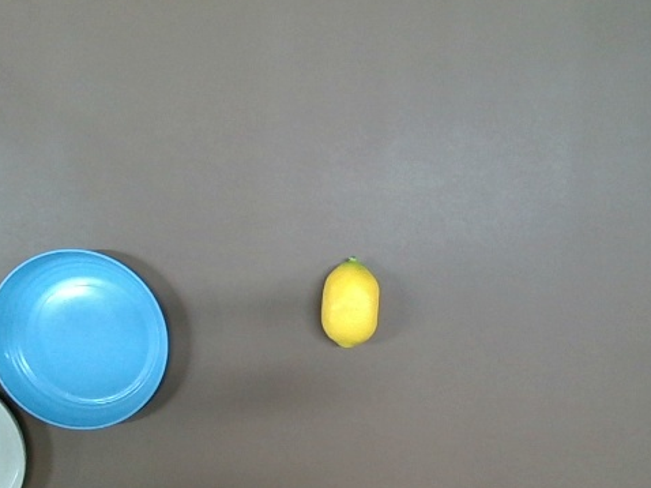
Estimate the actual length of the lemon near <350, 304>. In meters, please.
It's 0.093 m long.

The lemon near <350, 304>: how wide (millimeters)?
Around 58 mm across.

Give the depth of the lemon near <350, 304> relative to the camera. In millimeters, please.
That's 524 mm.

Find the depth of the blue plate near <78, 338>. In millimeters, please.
About 584 mm.

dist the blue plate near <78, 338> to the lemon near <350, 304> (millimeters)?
The distance is about 311 mm.

